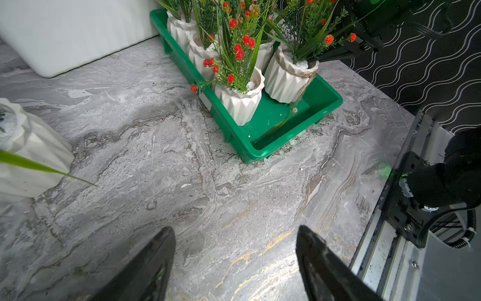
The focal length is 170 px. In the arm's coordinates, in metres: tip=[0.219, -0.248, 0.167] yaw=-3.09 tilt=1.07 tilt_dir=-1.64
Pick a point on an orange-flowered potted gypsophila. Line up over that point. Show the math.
Orange-flowered potted gypsophila: pixel (239, 102)
Where the gripper would land: (212, 252)
Error right in the image ~ 0.022 m
Error up in the image ~ 0.189 m
Image right, in the arm's axes = (cos(yaw), sin(yaw)) = (cos(-3.09), sin(-3.09)) = (-0.999, -0.052)
Image up, in the arm's axes = (-sin(yaw), cos(yaw)) = (0.052, -0.999)
Move = error right * image right + error up * image up = 0.022 * (-0.999, -0.052) + 0.189 * (0.052, -0.999) = (-0.012, -0.190) m
Target = tip + move = (0.219, -0.248) + (-0.012, -0.190) = (0.207, -0.438) m
Distance to move = sqrt((-0.012)**2 + (-0.190)**2) = 0.190 m
Already lined up (within 0.02 m)? 0.190 >= 0.02, so no
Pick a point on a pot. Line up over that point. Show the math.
Pot: pixel (286, 84)
Where the gripper would land: (212, 252)
Error right in the image ~ 0.117 m
Error up in the image ~ 0.259 m
Image right, in the arm's axes = (cos(yaw), sin(yaw)) = (cos(-3.09), sin(-3.09)) = (-0.999, -0.052)
Image up, in the arm's axes = (-sin(yaw), cos(yaw)) = (0.052, -0.999)
Move = error right * image right + error up * image up = 0.117 * (-0.999, -0.052) + 0.259 * (0.052, -0.999) = (-0.103, -0.265) m
Target = tip + move = (0.219, -0.248) + (-0.103, -0.265) = (0.116, -0.513) m
Distance to move = sqrt((-0.103)**2 + (-0.265)**2) = 0.284 m
Already lined up (within 0.02 m)? 0.284 >= 0.02, so no
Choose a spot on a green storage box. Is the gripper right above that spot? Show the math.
Green storage box: pixel (321, 99)
Where the gripper would land: (212, 252)
Error right in the image ~ 0.212 m
Error up in the image ~ 0.264 m
Image right, in the arm's axes = (cos(yaw), sin(yaw)) = (cos(-3.09), sin(-3.09)) = (-0.999, -0.052)
Image up, in the arm's axes = (-sin(yaw), cos(yaw)) = (0.052, -0.999)
Move = error right * image right + error up * image up = 0.212 * (-0.999, -0.052) + 0.264 * (0.052, -0.999) = (-0.198, -0.275) m
Target = tip + move = (0.219, -0.248) + (-0.198, -0.275) = (0.021, -0.523) m
Distance to move = sqrt((-0.198)**2 + (-0.275)**2) = 0.339 m
Lined up (within 0.02 m)? 0.339 >= 0.02, so no
